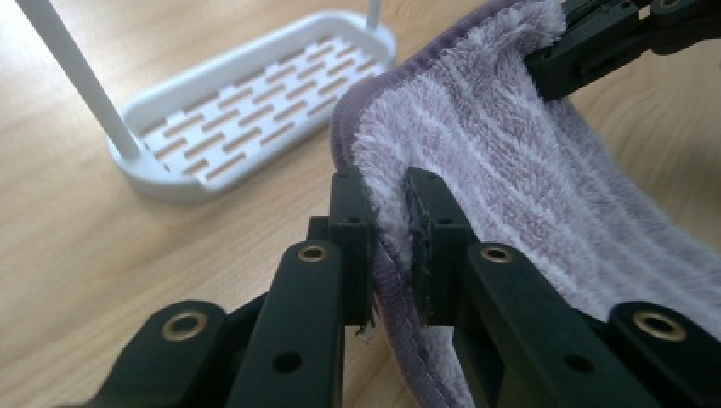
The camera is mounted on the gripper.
Query: Does the camera see the point at [14, 143] from a shorter distance than the point at [476, 121]? (Y/N)
Result: N
Query: I need the actual distance from the point at [80, 147] to the point at [633, 114], not the on-screen one. No need to be exact.
Result: 32cm
Query: Find the depth of the point at [80, 147]. No need to be exact.
Result: 18cm
Query: Can you tell how far the point at [582, 133] is from the camera? No need to be exact.
Result: 16cm
Query: How far off is the point at [244, 260] from the point at [118, 260]? No need to be exact.
Result: 5cm
